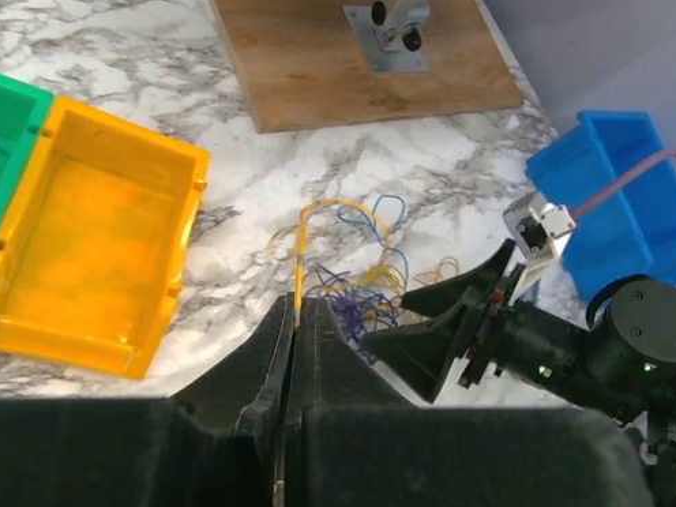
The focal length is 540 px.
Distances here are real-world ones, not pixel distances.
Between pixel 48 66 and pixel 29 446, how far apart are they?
531mm

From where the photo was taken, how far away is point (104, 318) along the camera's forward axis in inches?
16.53

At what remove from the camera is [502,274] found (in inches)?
18.27

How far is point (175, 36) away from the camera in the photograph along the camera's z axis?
54.4 cm

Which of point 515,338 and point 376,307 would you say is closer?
point 515,338

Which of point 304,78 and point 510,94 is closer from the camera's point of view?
point 304,78

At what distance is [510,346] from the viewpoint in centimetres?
40.6

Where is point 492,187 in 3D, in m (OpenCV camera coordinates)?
(0.203, -0.087, 0.705)

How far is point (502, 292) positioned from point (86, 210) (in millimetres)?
340

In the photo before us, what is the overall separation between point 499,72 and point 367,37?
23.5 cm

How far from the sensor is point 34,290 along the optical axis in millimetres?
400

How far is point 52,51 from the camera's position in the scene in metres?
0.47

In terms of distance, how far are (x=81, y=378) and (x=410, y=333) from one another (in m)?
0.26

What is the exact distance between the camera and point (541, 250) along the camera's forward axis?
382mm

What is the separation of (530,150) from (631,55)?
18.2 cm

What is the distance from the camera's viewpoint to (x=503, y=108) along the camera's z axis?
0.77 meters

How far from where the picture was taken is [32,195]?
353 mm

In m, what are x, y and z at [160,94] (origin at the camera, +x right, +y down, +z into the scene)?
(-0.174, -0.155, 0.513)

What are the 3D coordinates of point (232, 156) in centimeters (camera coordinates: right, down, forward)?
(-10.5, -9.7, 52.9)

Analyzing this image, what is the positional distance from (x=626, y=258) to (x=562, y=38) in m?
0.37

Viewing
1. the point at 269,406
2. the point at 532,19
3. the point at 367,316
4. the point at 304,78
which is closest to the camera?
the point at 269,406

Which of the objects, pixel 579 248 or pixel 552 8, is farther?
pixel 552 8

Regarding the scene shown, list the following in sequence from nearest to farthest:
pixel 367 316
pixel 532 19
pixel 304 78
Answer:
pixel 367 316
pixel 304 78
pixel 532 19
